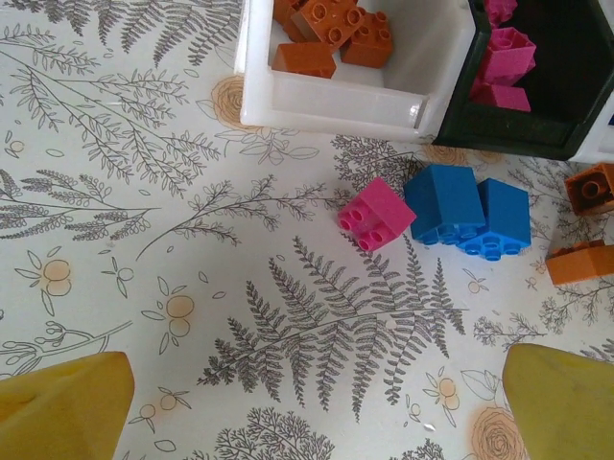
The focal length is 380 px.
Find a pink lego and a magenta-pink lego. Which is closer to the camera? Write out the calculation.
Pink lego: at (376, 218), depth ~ 20.1 cm
Magenta-pink lego: at (508, 57), depth ~ 25.4 cm
Depths: 20.1 < 25.4
Answer: pink lego
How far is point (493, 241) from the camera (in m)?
0.225
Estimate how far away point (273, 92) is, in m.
0.191
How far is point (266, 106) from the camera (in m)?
0.193
